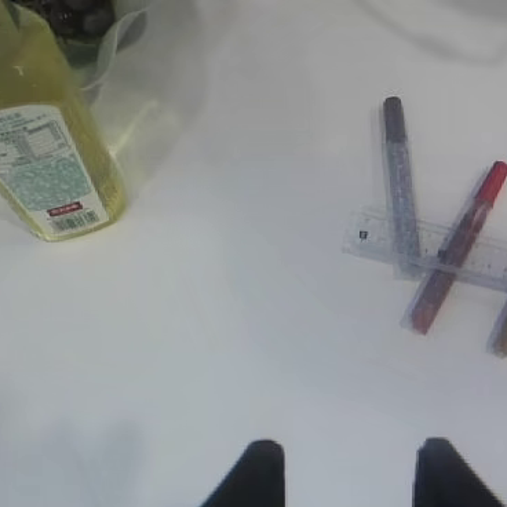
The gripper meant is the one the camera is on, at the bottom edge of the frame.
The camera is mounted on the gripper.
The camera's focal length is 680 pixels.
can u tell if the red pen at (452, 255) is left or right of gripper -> Right
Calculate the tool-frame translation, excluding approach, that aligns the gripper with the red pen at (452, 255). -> 67 millimeters right and 49 millimeters down
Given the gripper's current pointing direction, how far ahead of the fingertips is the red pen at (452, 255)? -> 307 millimeters
